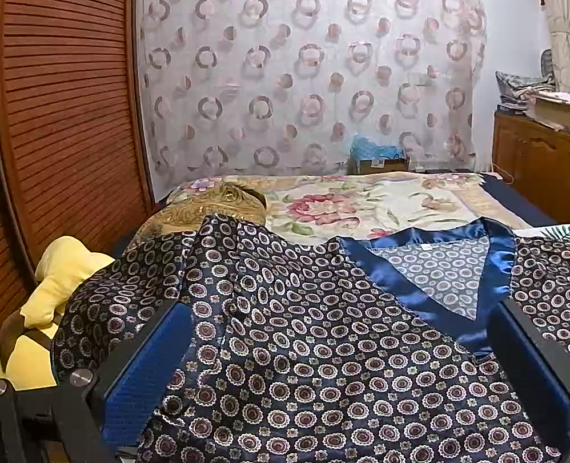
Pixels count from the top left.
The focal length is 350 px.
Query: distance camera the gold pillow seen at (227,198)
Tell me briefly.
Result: Approximately 0.44 m.
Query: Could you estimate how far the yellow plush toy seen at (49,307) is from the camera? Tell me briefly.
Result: Close to 0.46 m.
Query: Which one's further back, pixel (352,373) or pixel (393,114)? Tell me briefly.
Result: Pixel (393,114) sits farther back.
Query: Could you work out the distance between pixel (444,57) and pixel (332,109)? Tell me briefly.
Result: Looks like 0.82 m.
